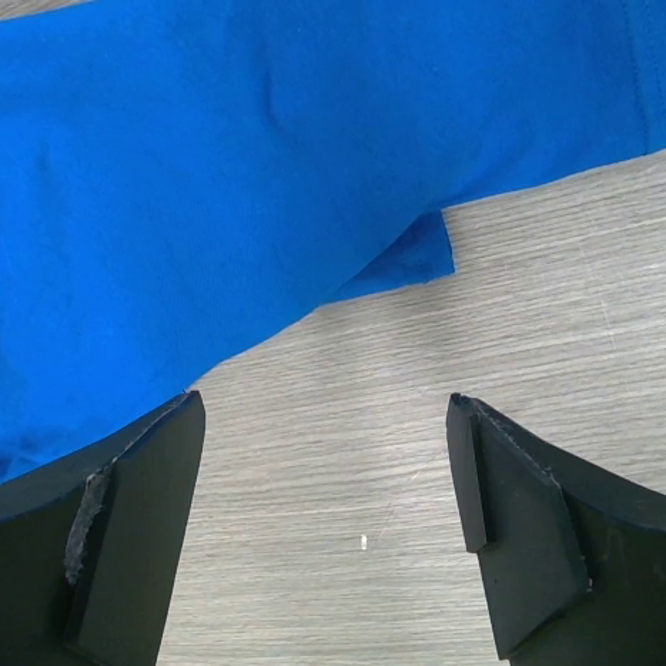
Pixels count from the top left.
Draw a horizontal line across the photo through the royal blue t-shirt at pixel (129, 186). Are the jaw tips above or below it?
below
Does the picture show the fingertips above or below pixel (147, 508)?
above
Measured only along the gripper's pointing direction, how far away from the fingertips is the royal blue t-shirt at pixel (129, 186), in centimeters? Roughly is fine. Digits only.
11
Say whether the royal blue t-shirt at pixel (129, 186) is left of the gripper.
yes
